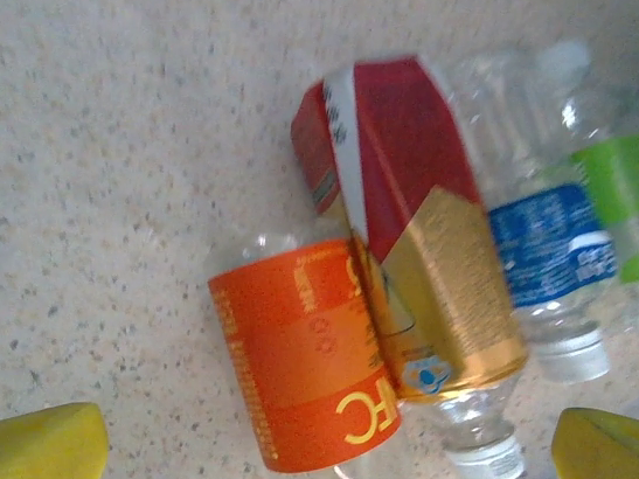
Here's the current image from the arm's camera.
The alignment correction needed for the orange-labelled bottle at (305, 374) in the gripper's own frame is 0.008 m left and 0.033 m down.
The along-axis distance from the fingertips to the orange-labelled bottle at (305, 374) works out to 0.055 m.
